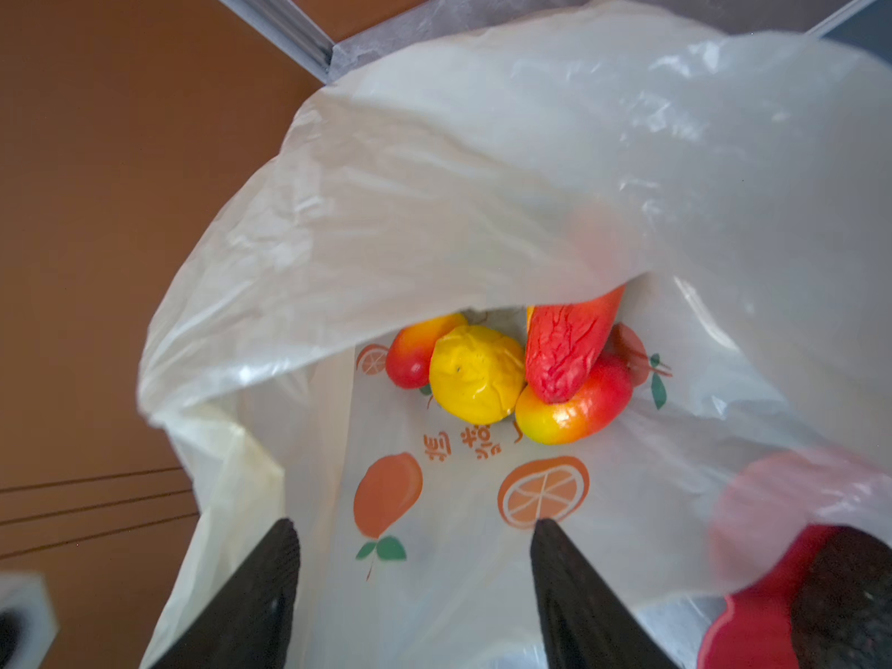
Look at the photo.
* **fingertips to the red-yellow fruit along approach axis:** 12.0cm
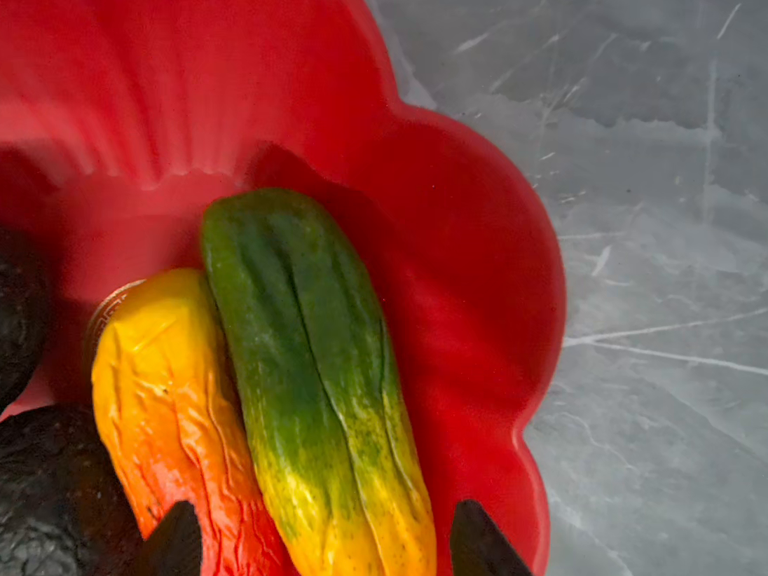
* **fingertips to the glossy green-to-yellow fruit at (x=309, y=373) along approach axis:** 3.6cm
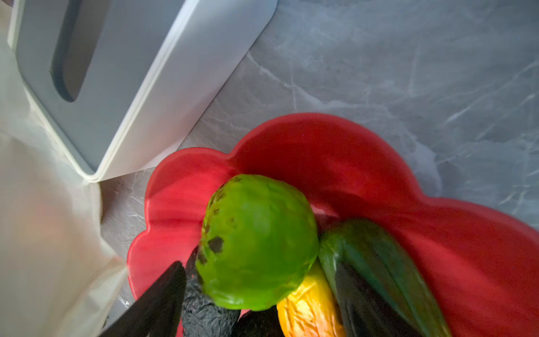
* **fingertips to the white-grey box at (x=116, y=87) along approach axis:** 5.7cm
